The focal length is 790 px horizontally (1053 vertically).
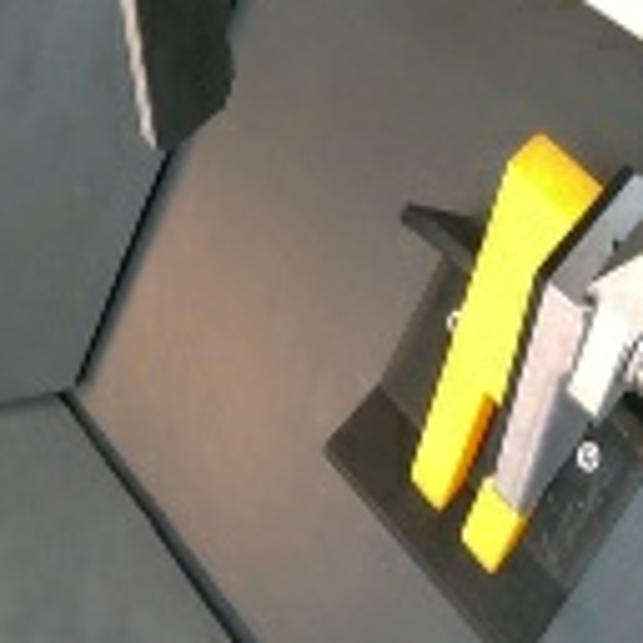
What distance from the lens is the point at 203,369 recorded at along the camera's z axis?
465mm

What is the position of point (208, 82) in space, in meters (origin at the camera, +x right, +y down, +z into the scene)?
(-0.023, -0.036, 0.160)

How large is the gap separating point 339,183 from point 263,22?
0.267ft

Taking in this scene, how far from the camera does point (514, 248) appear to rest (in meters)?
0.28

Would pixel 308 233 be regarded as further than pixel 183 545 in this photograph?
No

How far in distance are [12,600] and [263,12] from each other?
0.29 m

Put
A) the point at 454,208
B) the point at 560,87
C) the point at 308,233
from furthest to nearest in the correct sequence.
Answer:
the point at 308,233 > the point at 454,208 > the point at 560,87

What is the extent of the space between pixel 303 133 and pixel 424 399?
12.6 cm

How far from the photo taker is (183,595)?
1.508 ft

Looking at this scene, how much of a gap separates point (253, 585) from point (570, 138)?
0.25 metres

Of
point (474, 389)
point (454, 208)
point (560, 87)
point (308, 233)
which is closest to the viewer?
point (474, 389)

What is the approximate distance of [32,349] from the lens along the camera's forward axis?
495 millimetres

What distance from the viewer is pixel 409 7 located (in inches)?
15.65

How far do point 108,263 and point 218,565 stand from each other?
0.15 metres

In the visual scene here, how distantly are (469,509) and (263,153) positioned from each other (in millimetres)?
184

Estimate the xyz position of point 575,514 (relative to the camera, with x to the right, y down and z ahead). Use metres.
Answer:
(0.116, 0.067, 0.355)

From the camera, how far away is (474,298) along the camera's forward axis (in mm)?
299

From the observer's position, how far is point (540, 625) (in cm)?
34.9

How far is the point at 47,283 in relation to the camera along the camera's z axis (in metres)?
0.48

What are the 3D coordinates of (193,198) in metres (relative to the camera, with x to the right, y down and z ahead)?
(-0.075, -0.053, 0.464)

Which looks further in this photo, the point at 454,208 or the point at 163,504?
the point at 163,504

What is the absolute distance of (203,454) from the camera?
1.529ft

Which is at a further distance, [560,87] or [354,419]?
[354,419]
